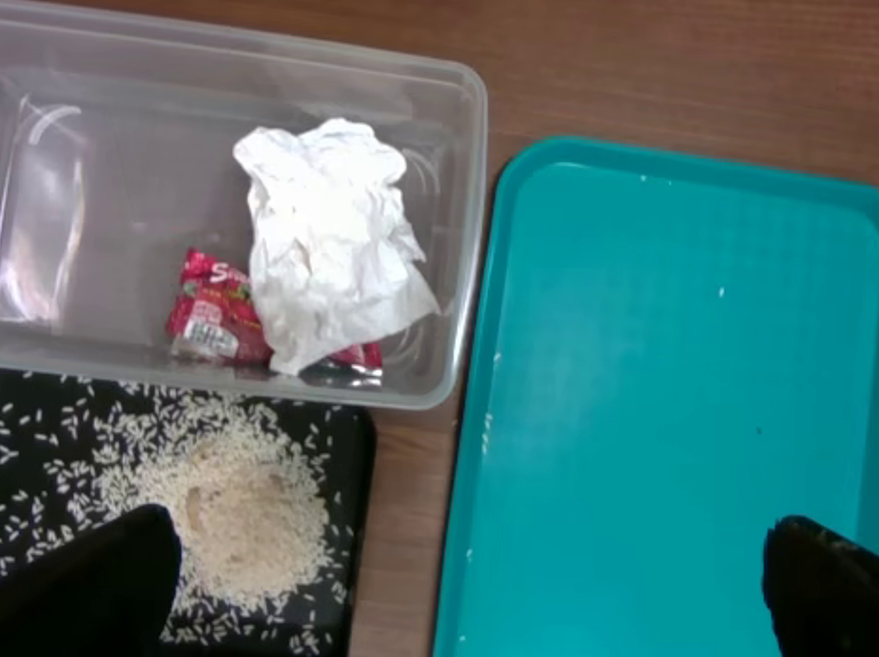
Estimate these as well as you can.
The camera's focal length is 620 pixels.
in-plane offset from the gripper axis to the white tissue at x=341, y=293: left: 82 millimeters and down: 77 millimeters
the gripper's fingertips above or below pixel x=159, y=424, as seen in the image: below
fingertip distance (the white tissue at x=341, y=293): 296 millimeters
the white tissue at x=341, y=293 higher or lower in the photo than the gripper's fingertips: higher
